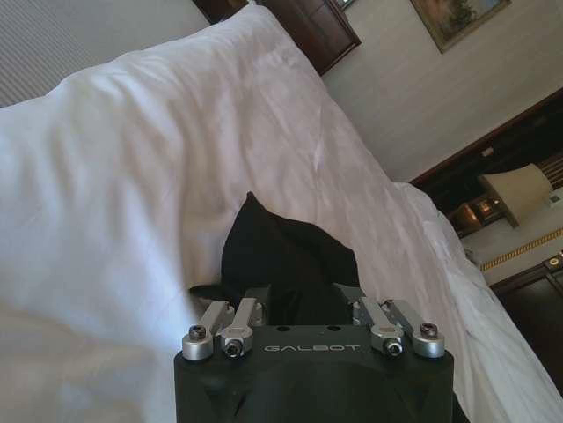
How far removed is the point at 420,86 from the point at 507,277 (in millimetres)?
1914

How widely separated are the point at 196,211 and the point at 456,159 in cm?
367.5

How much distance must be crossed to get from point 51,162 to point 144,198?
0.06 meters

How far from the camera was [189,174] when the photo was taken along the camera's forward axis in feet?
1.04

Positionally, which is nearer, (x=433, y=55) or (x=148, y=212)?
(x=148, y=212)

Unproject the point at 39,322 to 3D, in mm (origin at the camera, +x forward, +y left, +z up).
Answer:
(163, 116, -51)

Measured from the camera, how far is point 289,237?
407 mm

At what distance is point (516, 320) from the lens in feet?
6.47

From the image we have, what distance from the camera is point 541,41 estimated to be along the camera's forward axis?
297.3 centimetres

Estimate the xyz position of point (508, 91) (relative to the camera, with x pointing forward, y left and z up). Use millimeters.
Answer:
(3203, -2107, 1166)

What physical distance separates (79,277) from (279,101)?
0.62 m

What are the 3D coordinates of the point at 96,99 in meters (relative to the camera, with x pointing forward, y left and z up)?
(0.293, 0.159, 0.100)

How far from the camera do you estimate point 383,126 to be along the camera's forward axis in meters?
3.47

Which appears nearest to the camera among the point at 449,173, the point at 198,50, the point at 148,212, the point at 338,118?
the point at 148,212

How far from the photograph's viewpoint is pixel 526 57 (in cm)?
304.7

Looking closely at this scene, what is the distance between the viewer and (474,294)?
45.45 inches

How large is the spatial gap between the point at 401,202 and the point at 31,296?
133.6cm

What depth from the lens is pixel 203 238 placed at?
0.956ft

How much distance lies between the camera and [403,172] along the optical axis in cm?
370.9

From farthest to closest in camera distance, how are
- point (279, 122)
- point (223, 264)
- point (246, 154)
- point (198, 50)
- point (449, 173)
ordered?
point (449, 173) → point (279, 122) → point (198, 50) → point (246, 154) → point (223, 264)

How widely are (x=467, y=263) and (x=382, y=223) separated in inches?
34.50

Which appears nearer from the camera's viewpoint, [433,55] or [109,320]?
[109,320]

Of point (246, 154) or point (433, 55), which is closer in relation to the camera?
point (246, 154)
